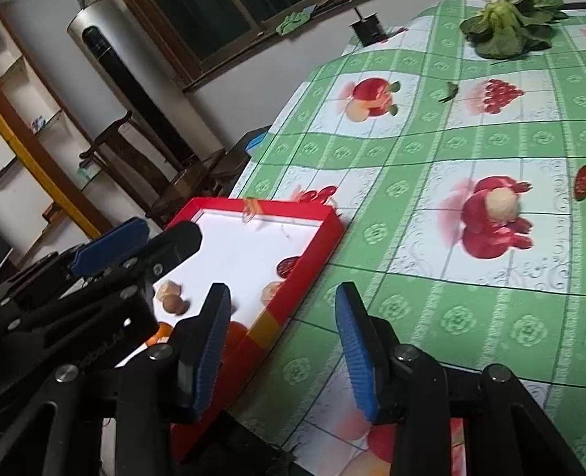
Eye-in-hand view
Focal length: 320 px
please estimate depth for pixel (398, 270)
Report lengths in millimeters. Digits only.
237
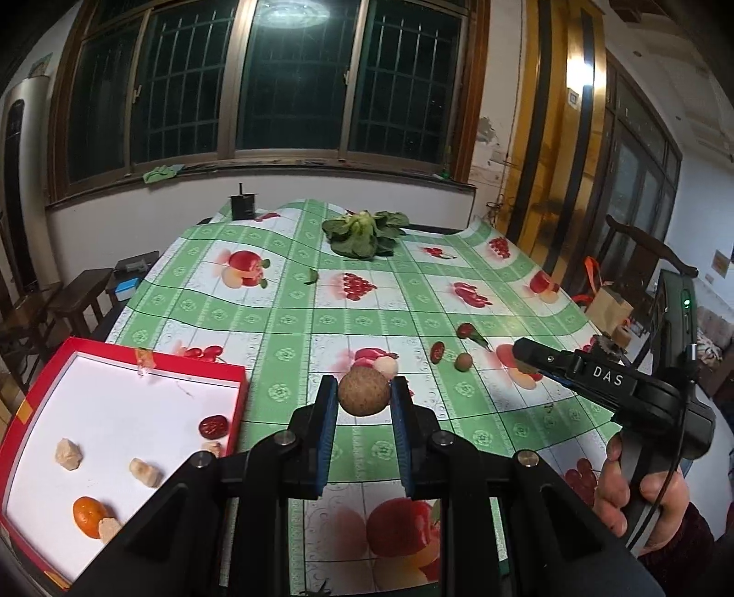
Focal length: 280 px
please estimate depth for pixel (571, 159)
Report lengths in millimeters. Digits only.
1043
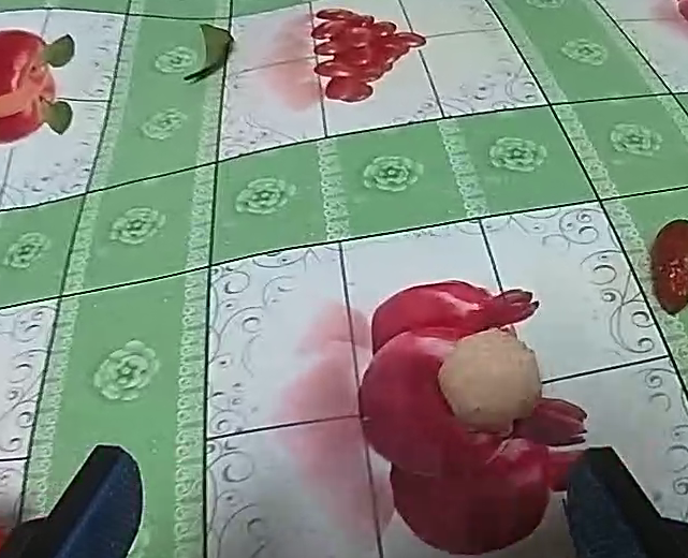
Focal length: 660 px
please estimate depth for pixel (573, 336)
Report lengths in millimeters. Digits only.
192
